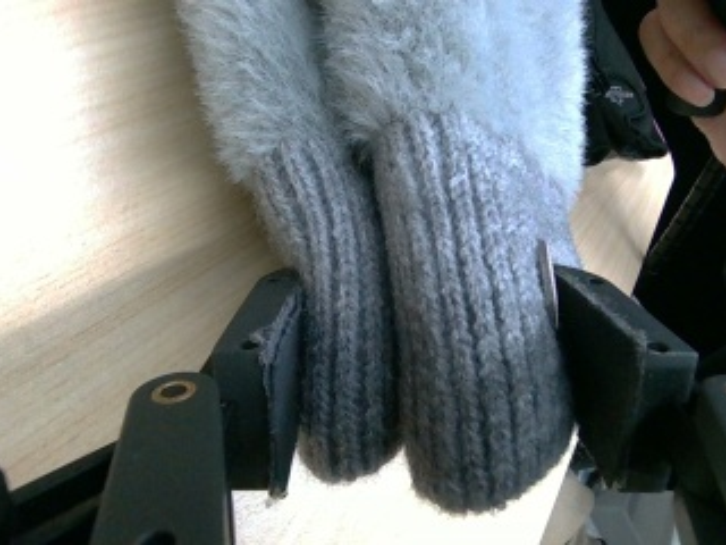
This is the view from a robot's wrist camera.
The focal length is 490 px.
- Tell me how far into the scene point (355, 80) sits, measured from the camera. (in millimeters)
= 88
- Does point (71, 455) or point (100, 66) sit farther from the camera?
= point (100, 66)
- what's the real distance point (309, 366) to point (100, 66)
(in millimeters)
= 93
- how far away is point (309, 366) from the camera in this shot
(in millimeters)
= 87
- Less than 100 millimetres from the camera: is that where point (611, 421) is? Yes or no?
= Yes.
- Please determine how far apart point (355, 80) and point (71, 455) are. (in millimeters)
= 90
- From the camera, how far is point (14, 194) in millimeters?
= 103
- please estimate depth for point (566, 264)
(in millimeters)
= 93
